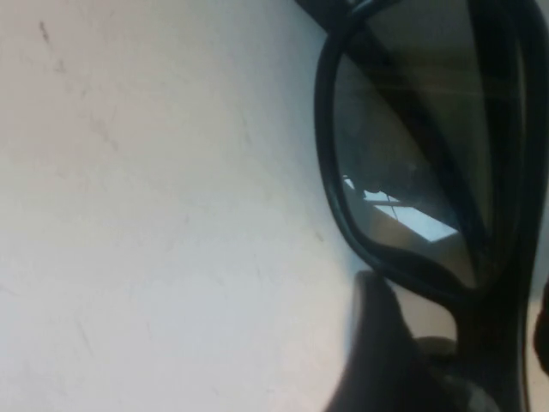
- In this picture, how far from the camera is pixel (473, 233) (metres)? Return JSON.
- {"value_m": 0.125}
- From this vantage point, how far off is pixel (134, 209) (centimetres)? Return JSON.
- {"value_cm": 13.4}
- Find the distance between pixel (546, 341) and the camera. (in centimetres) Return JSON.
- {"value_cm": 11.8}
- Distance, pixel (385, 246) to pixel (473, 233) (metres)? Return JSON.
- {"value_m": 0.021}
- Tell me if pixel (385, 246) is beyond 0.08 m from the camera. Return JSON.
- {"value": true}
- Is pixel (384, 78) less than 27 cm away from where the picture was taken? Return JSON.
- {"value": true}
